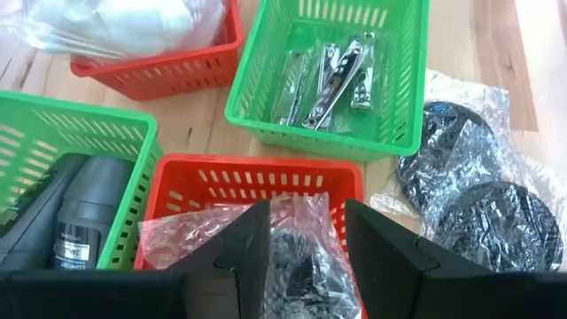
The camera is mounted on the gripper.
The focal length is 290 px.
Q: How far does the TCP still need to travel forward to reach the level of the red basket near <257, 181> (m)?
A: 0.060 meters
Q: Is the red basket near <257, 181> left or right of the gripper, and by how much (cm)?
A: left: 2.7 centimeters
